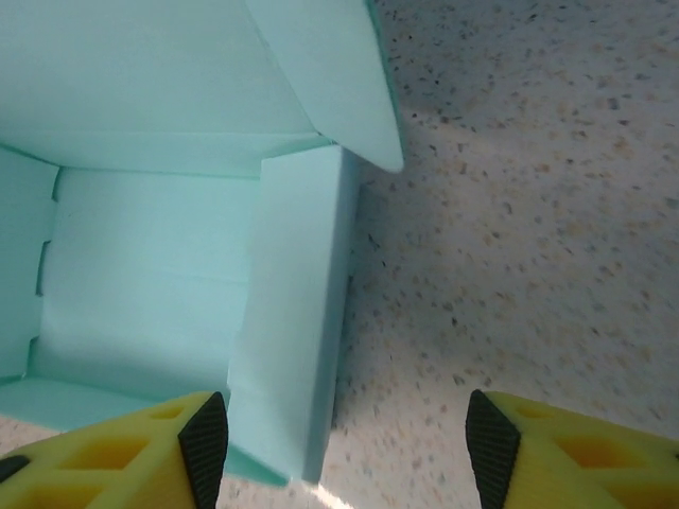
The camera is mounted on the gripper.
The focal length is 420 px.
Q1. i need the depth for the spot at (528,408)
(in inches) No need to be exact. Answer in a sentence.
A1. In camera coordinates, the spot at (528,408) has a depth of 3 inches.

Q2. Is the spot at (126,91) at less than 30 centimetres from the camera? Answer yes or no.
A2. Yes

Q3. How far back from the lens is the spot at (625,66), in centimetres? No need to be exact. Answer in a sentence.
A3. Measured from the camera, the spot at (625,66) is 15 centimetres away.

